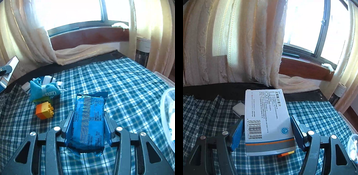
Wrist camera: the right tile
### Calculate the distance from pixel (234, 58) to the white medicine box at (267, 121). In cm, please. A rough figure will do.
29 centimetres or so.

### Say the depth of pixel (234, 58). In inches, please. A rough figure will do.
Looks like 12 inches.

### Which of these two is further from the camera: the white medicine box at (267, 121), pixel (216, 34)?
Pixel (216, 34) lies farther out.

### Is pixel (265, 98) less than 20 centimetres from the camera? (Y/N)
Y

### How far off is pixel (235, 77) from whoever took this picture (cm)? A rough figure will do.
About 38 centimetres from the camera.

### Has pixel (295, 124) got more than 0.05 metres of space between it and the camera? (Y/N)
Y

